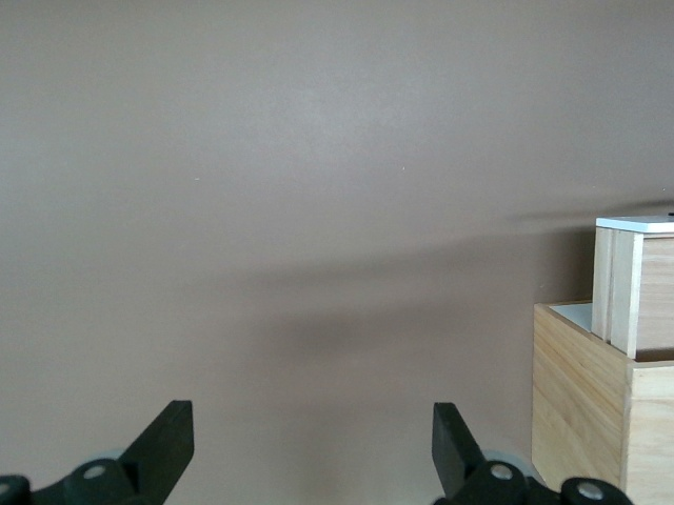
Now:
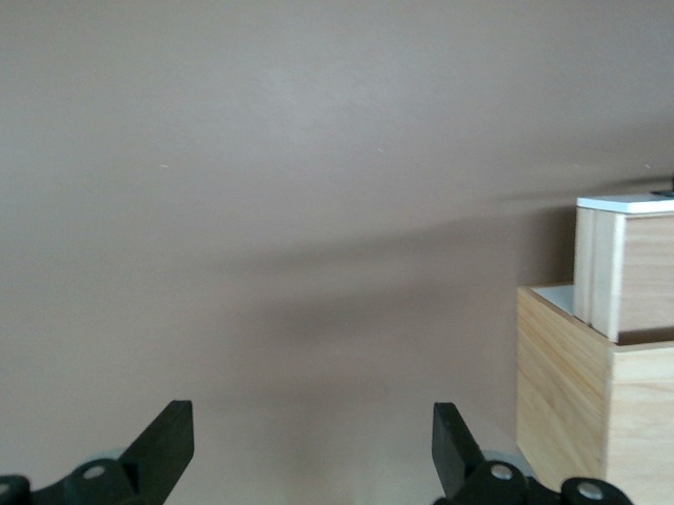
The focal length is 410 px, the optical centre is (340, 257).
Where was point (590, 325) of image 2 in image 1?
[608, 342]
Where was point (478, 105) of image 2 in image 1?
[499, 127]
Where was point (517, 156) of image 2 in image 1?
[536, 176]
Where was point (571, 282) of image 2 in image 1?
[590, 300]
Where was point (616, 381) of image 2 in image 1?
[635, 397]
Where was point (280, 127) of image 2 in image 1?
[309, 144]
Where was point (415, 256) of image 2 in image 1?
[435, 271]
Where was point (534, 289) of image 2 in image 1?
[552, 307]
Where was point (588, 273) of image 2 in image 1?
[606, 290]
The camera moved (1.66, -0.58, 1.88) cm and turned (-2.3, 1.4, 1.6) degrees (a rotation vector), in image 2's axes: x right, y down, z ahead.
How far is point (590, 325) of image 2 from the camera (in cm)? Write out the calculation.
Match in image 1: (608, 342)
Lens distortion: small
With the camera's turn undone = (608, 342) rotated by (2.3, -1.4, -1.6) degrees = (594, 317)
Shift in y = 317 - 325 = -8 px, too small to triangulate
Depth: about 42.9 cm
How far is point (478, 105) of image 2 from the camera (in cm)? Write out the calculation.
Match in image 1: (499, 127)
Lens distortion: small
With the camera's turn undone = (499, 127) rotated by (2.3, -1.4, -1.6) degrees = (486, 106)
Shift in x = 486 - 478 = 8 px, too small to triangulate
Depth: about 50.8 cm
